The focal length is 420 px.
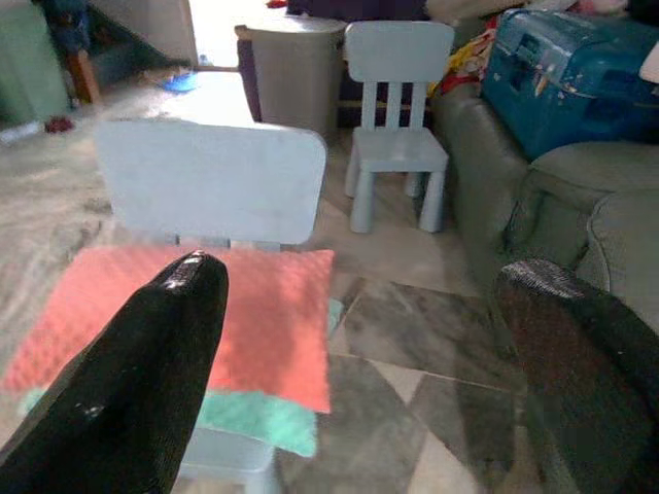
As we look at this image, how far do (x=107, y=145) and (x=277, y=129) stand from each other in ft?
0.879

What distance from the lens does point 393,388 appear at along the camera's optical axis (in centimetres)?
100.1

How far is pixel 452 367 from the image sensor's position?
1.049 meters

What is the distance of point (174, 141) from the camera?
64.2 centimetres

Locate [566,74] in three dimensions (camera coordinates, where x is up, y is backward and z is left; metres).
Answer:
(0.338, -0.846, -0.469)

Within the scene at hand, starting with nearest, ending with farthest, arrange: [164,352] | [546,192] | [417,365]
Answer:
[164,352], [546,192], [417,365]

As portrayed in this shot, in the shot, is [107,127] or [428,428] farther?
[428,428]

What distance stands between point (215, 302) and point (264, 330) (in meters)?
0.480

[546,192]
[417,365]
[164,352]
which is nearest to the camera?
[164,352]

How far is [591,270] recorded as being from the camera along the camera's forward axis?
26.05 inches

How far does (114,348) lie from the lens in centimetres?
6.4

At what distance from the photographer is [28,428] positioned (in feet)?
0.184

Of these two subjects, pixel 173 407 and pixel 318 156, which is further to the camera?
pixel 318 156

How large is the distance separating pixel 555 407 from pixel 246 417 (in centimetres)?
56.5

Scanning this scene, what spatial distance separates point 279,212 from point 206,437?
34.6cm

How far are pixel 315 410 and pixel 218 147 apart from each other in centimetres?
40.2

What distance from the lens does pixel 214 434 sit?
594 mm

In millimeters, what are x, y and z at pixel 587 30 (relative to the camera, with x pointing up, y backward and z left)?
(454, -904, -543)

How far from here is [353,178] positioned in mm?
1612

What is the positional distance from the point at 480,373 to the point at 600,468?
1.059 meters

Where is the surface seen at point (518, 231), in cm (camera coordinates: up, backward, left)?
(2.7, -92.7, -40.8)

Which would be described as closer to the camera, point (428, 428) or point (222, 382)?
point (222, 382)

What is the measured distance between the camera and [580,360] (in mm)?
72
